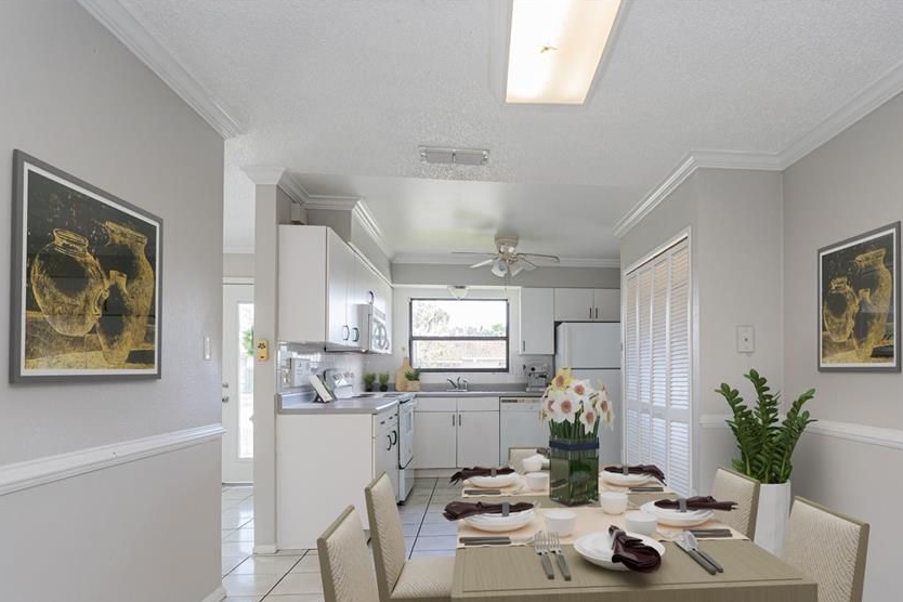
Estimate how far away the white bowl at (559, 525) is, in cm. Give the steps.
Edges: (543, 522), (576, 522)
Actual size ≈ 9.3 cm
Size in the image = 576 − 543 = 33 px
Focal length ≈ 560 px
Distance = focal length × actual size ÷ size in the image = 560 × 9.3 ÷ 33 = 157.8 cm
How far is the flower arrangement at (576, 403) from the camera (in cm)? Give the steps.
Edges: (539, 410), (612, 410)
Actual size ≈ 24.8 cm
Size in the image = 612 − 539 = 73 px
Distance = focal length × actual size ÷ size in the image = 560 × 24.8 ÷ 73 = 190.2 cm
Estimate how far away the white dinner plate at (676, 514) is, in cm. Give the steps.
Edges: (639, 508), (711, 519)
Actual size ≈ 22.1 cm
Size in the image = √((711 − 639)² + (519 − 508)²) = 73 px
Distance = focal length × actual size ÷ size in the image = 560 × 22.1 ÷ 73 = 169.5 cm
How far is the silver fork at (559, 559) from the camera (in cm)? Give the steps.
Edges: (550, 533), (568, 581)
Actual size ≈ 12.7 cm
Size in the image = √((568 − 550)² + (581 − 533)²) = 51 px
Distance = focal length × actual size ÷ size in the image = 560 × 12.7 ÷ 51 = 139.5 cm
